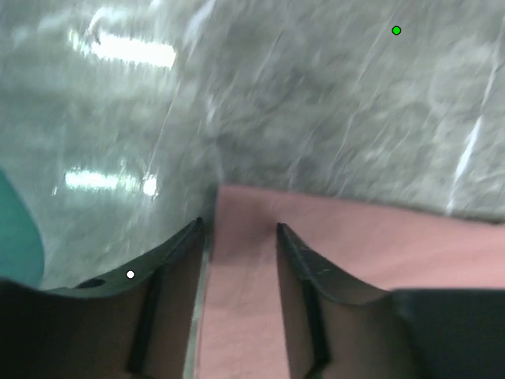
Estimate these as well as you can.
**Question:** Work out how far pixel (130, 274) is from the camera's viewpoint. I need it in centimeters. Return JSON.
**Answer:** {"value_cm": 8}

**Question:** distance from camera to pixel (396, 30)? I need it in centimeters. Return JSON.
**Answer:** {"value_cm": 13}

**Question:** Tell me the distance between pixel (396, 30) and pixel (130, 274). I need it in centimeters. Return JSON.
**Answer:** {"value_cm": 14}

